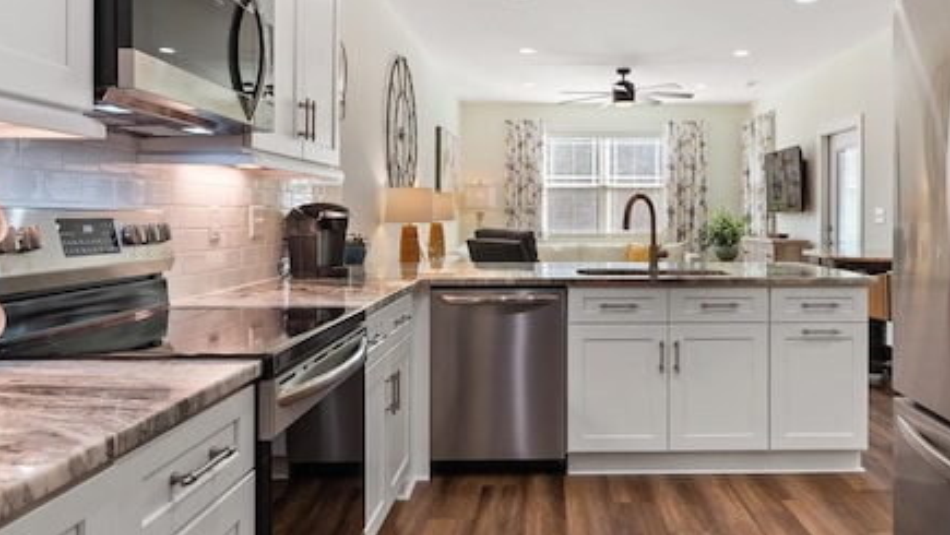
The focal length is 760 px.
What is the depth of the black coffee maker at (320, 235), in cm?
328.3
